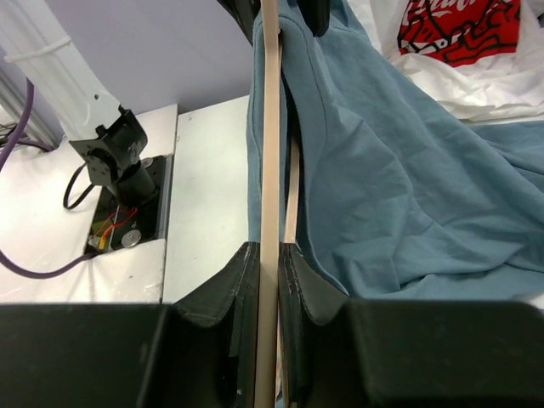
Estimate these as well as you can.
**What depth would a depth sensor at the camera report for point (203, 18)? [cm] Roughly is fine.**
Roughly 63 centimeters from the viewpoint.

**Roughly how far is point (324, 286) from point (55, 320) in the actual scene? [cm] Roughly is fine.**
~7 centimeters

**Estimate the true distance between point (75, 234) and point (449, 356). [cm] Roughly is fine.**
approx 59 centimeters

**please estimate depth for point (421, 212)
[cm] Roughly is fine.**
Approximately 38 centimeters.

**Identify whichever of point (75, 234) and point (449, 356) lies farther from the camera.**
I think point (75, 234).

**What depth does the camera see point (55, 320) at? [cm] Roughly is fine.**
3 centimeters, roughly.

